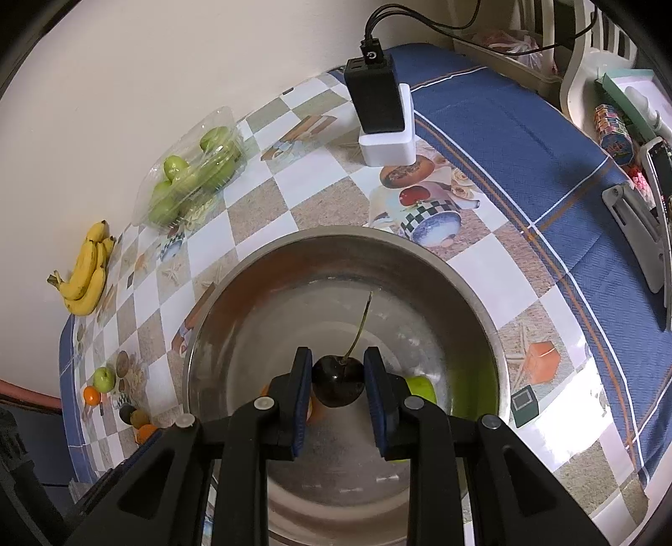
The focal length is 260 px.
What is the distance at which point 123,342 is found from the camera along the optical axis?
0.281 meters

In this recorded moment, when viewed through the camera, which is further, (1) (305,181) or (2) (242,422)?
(1) (305,181)

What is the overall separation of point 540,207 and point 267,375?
0.270 metres

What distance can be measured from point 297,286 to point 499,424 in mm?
173

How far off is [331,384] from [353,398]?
0.015 metres

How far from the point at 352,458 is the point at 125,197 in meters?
0.550

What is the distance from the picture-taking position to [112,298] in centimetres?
33.2

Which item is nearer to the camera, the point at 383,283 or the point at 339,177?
the point at 383,283

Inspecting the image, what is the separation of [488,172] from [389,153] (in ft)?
0.305

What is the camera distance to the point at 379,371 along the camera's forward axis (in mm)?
97

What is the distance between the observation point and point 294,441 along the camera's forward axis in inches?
2.54

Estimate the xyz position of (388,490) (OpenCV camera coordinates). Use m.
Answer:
(0.037, 0.151, 0.130)

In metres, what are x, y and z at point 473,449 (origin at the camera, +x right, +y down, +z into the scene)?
(0.044, 0.055, 0.059)

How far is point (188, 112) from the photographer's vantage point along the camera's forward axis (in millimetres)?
316

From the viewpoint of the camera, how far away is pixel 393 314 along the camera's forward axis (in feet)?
0.581

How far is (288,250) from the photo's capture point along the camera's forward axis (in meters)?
0.192

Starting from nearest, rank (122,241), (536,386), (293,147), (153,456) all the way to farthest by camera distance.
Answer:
(153,456)
(536,386)
(293,147)
(122,241)

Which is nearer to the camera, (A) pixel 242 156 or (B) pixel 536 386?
(B) pixel 536 386

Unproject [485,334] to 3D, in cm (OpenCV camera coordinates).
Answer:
(8.4, 3.3, 12.4)

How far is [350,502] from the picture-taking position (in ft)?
0.437

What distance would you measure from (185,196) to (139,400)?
0.275 m

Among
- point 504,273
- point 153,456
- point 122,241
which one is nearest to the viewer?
point 153,456

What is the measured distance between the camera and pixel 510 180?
18.2 cm
